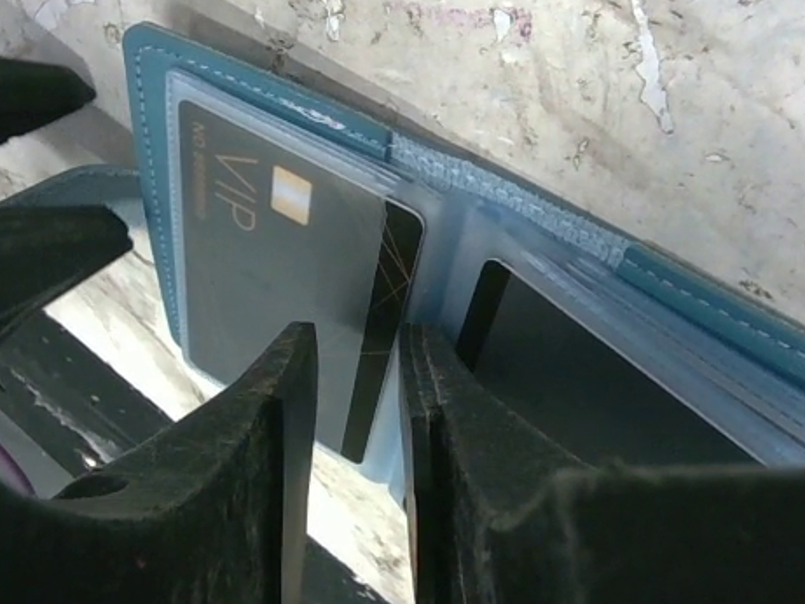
In the photo, does the black VIP card at pixel 299,243 appear to the left of the hand? Yes or no?
Answer:
yes
